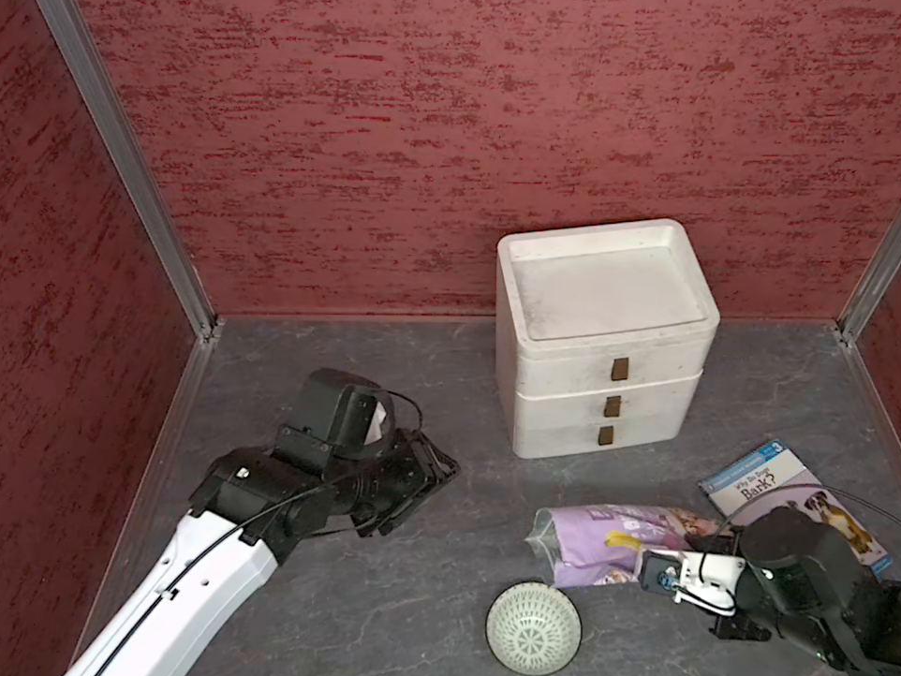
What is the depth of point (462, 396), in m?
1.13
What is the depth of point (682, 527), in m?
0.72
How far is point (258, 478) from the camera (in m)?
0.50
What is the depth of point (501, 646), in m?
0.85
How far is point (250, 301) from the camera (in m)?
1.24
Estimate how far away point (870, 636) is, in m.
0.50
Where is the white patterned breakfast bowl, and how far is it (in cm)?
(533, 628), 87.0 cm
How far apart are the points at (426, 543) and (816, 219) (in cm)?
80.1
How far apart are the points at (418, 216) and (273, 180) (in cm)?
22.7
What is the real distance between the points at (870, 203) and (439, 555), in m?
0.87
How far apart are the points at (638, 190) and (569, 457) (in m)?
0.43
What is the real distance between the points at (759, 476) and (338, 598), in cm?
62.9
